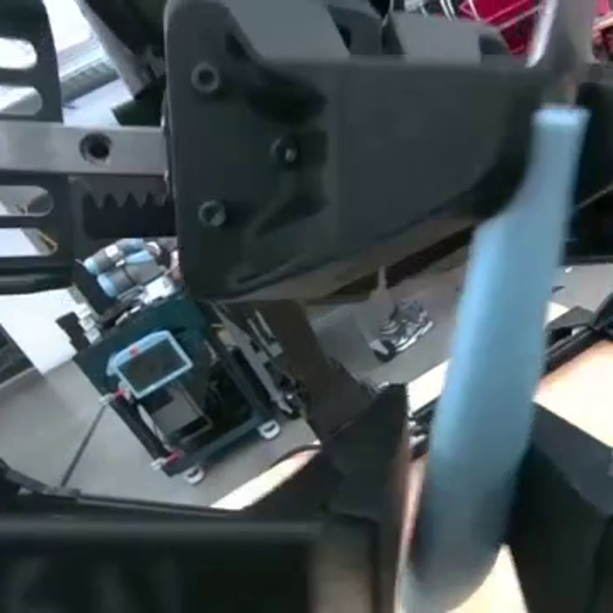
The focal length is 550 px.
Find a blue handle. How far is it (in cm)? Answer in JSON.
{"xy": [499, 324], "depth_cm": 7.2}
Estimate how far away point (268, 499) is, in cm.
6.2
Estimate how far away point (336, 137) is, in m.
0.083
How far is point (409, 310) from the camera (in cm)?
338.2
